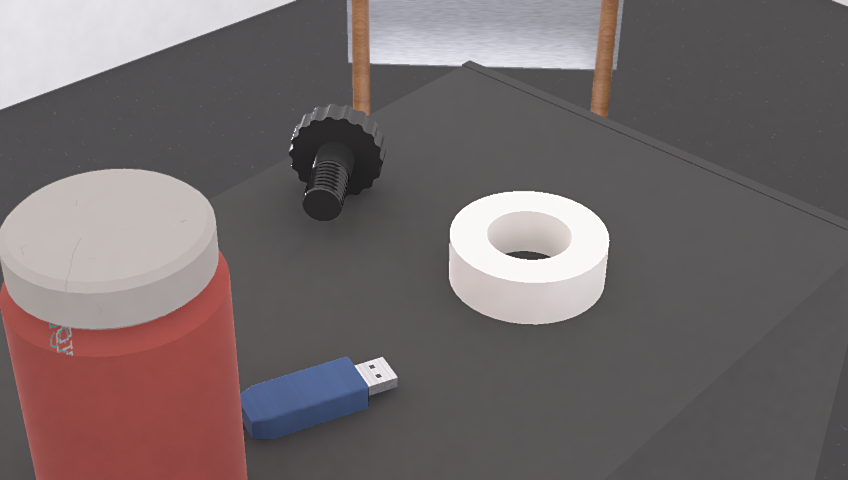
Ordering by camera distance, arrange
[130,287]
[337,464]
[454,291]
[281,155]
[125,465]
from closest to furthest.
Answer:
[130,287]
[125,465]
[337,464]
[454,291]
[281,155]

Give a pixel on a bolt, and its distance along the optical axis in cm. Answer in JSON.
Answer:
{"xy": [335, 157], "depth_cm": 54.3}

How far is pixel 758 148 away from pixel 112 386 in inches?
116.26

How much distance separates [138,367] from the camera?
0.34 meters

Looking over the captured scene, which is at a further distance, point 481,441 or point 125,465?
point 481,441

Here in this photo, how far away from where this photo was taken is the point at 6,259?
34.2cm

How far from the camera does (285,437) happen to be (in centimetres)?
45.1

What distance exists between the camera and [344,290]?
20.33 inches

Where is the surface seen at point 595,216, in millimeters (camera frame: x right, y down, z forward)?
(66, -9, 525)

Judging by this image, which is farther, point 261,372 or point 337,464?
point 261,372

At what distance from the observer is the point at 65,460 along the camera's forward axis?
0.37m

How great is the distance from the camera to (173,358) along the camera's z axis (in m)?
0.35

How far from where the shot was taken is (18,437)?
450 millimetres

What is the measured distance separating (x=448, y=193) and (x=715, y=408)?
14.8cm

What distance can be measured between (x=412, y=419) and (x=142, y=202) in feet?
0.46

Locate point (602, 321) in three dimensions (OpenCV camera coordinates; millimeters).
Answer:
(65, 30, 503)

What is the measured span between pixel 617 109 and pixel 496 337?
2.86m

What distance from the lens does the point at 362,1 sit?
2.08 metres
